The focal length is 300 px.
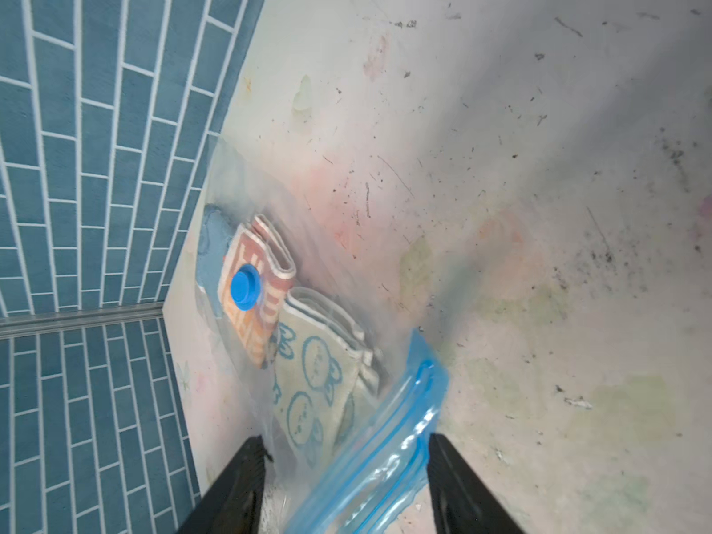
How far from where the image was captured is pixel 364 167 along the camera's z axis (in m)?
0.271

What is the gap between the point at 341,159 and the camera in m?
0.291

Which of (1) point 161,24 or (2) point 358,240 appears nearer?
(2) point 358,240

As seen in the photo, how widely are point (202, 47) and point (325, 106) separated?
244mm

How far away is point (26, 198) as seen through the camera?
17.52 inches

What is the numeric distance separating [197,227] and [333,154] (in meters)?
0.410

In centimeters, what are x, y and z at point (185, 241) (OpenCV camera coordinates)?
(-37.0, -5.1, 63.0)

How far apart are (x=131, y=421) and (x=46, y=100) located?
642mm

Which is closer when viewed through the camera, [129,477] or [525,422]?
[525,422]

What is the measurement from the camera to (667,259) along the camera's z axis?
145mm

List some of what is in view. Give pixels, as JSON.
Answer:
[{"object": "zip strip", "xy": [397, 439]}]

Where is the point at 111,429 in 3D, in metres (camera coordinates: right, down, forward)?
(-0.564, 0.348, 0.647)

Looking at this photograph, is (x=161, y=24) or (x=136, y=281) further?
(x=136, y=281)

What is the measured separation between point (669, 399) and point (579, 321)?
44mm

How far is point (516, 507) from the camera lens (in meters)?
0.190

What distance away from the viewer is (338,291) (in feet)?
0.979

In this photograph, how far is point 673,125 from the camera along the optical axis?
0.471 feet

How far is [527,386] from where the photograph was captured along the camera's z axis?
0.184 meters
